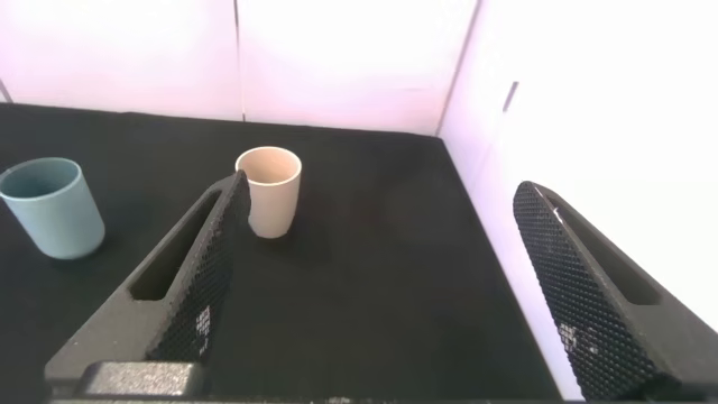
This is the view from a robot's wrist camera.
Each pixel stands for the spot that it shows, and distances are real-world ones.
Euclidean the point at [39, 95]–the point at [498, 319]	856 mm.
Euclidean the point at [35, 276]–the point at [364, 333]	368 mm.
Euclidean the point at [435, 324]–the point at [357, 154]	367 mm.
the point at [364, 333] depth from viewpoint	393 mm.
